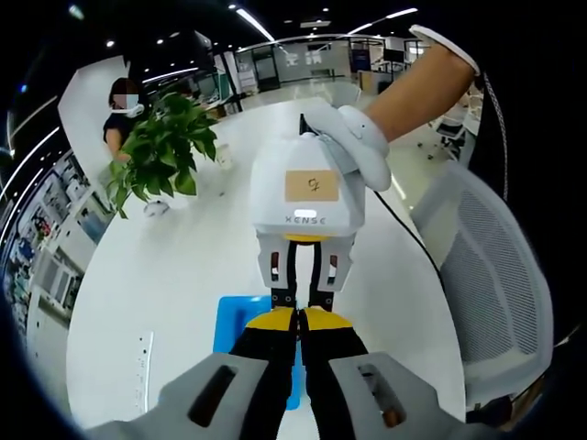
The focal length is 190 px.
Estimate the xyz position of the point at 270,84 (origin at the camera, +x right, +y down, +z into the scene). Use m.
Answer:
(-0.849, -4.280, 4.923)

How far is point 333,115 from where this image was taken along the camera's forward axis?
3.55 inches

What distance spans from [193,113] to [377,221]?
528 millimetres

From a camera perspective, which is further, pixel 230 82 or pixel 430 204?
pixel 230 82

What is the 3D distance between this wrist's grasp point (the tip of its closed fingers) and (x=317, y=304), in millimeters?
52

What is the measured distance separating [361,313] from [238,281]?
22.9 cm

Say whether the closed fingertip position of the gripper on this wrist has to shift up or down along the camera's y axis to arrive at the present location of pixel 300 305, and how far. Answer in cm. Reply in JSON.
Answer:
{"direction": "down", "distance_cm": 7.9}

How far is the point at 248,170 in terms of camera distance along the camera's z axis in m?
0.622

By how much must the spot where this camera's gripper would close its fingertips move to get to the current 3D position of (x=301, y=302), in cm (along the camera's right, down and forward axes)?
(0.3, 7.6, 18.5)

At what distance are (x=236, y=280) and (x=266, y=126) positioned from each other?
0.866 m

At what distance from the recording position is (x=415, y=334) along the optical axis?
0.222 meters

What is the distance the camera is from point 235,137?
91.5cm

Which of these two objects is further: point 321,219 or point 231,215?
point 231,215

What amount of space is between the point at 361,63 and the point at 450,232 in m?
5.843

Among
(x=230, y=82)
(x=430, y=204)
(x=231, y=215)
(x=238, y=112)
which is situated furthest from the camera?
(x=238, y=112)

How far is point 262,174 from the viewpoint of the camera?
99 millimetres

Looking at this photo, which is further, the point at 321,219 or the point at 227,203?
the point at 227,203

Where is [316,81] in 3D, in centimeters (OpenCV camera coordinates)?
(61.6, -442.6, 491.7)

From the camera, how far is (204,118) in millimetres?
432

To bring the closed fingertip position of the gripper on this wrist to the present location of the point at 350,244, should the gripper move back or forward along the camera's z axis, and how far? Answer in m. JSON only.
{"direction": "forward", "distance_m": 0.039}

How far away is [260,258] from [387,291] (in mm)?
234

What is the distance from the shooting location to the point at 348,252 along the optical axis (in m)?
0.156

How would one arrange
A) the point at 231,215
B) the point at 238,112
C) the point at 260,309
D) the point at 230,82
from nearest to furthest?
1. the point at 260,309
2. the point at 231,215
3. the point at 230,82
4. the point at 238,112

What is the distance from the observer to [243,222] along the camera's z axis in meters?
0.454

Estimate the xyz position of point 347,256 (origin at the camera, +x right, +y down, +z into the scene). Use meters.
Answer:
(0.042, 0.029, 0.156)

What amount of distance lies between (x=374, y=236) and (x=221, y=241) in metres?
0.334

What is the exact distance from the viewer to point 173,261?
0.401 metres
